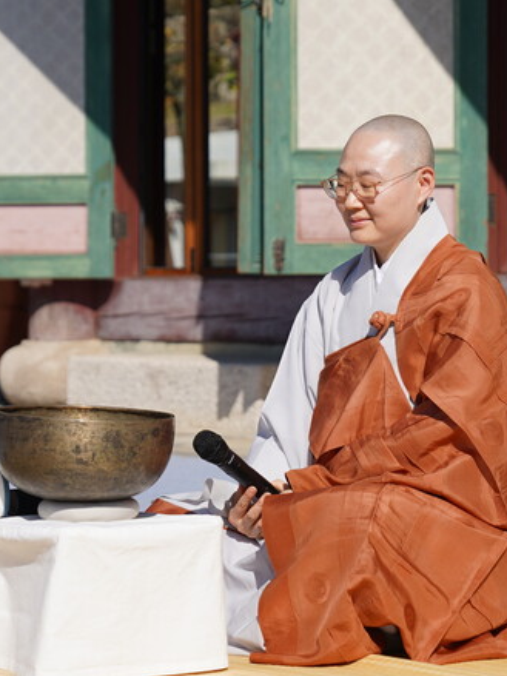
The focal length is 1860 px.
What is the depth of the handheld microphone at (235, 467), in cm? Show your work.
Edges: (197, 433), (263, 495)
True size across the line of sight ~ 19.3 cm
Size in the image = sqrt((263 - 197)**2 + (495 - 433)**2) = 91 px
Depth = focal length * true size / size in the image = 1860 * 19.3 / 91 = 394.5 cm
